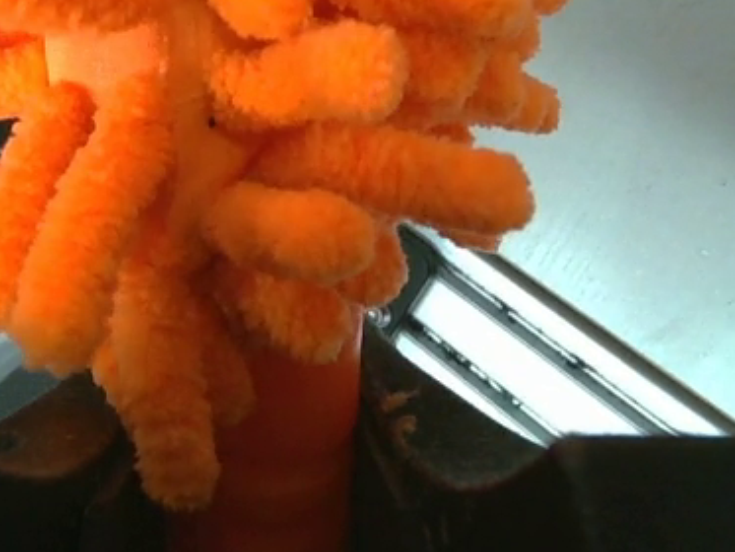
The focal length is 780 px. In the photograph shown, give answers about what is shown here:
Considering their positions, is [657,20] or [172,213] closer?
[172,213]

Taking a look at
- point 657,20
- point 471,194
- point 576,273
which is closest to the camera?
point 471,194

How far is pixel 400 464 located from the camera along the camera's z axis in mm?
76

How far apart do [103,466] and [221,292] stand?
0.023 metres

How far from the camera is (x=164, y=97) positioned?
0.075 metres

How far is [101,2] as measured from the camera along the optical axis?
0.217 feet

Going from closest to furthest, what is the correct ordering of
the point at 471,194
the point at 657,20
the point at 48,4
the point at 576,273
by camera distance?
1. the point at 48,4
2. the point at 471,194
3. the point at 657,20
4. the point at 576,273

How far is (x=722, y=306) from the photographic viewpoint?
0.970 feet

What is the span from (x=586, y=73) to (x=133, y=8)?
263 millimetres

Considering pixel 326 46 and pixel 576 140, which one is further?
pixel 576 140

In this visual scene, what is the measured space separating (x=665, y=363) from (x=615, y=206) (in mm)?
61

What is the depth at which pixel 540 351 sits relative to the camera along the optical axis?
12.91 inches

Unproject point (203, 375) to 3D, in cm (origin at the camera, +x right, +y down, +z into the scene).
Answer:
(-1.8, 1.1, 8.4)

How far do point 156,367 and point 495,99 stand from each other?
0.051 meters

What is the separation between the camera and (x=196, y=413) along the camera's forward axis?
80 millimetres

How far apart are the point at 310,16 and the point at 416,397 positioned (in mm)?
48

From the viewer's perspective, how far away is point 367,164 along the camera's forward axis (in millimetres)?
81

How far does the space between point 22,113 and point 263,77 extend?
2.6 cm

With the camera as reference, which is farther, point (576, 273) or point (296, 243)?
point (576, 273)

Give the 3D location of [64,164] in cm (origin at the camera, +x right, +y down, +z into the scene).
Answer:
(-3.0, -1.1, 7.5)

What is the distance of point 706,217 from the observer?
0.293m

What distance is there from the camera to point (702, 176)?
11.48 inches

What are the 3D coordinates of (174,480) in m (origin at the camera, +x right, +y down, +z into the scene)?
(-0.019, 0.020, 0.078)
